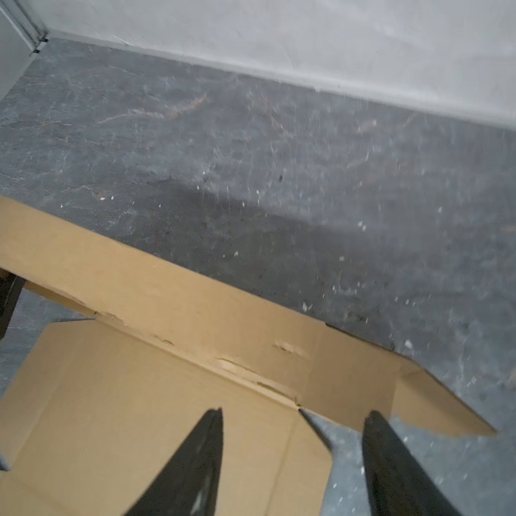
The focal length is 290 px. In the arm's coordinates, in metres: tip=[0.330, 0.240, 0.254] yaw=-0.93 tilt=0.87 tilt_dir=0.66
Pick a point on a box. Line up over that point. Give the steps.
Box: at (148, 392)
Spot straight below the gripper: (296, 399)
Offset right in the image ≈ -0.164 m
Offset up in the image ≈ 0.009 m
Image right, in the arm's axes = (cos(yaw), sin(yaw)) = (cos(-0.93), sin(-0.93)) = (0.598, -0.802)
Image up, in the arm's axes = (-sin(yaw), cos(yaw)) = (0.802, 0.598)
Move = offset right · image right + offset up · image up = -0.164 · (0.598, -0.802) + 0.009 · (0.802, 0.598) = (-0.091, 0.137) m
Goal = tip + move = (0.330, 0.240) + (-0.091, 0.137) = (0.239, 0.377) m
Length of the move = √((-0.091)² + 0.137²) = 0.164 m
Lined up already (within 0.02 m)? 0.164 ≥ 0.02, so no
